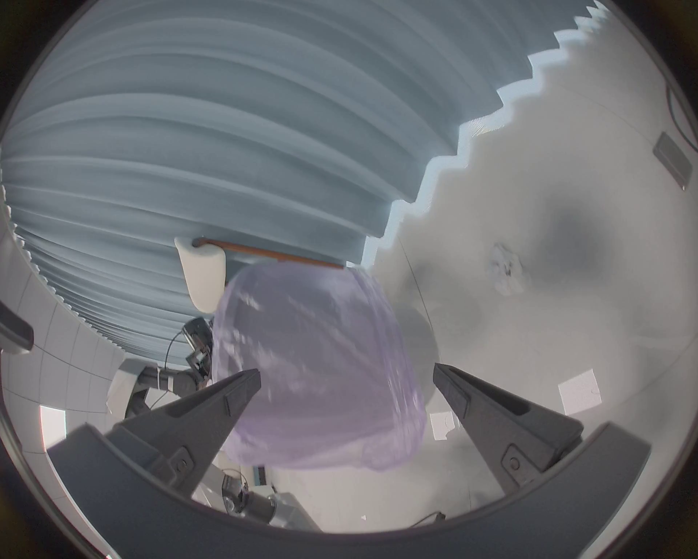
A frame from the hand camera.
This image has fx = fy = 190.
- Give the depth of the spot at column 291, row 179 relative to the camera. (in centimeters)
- around 56.5 centimeters
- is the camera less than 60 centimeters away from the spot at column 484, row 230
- yep
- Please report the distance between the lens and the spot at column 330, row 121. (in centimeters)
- around 42.6 centimeters
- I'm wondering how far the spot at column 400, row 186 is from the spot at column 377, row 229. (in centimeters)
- around 21.7 centimeters
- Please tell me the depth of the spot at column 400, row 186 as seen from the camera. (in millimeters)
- around 612 millimeters
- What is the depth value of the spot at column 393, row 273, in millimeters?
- around 740 millimeters
